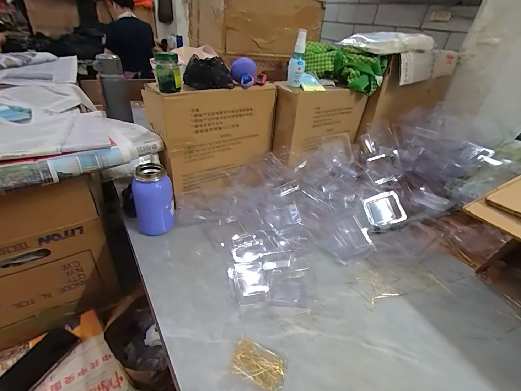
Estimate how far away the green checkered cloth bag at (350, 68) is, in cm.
70.6
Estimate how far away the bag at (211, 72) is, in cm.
56.3
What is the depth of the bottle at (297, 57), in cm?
62.7
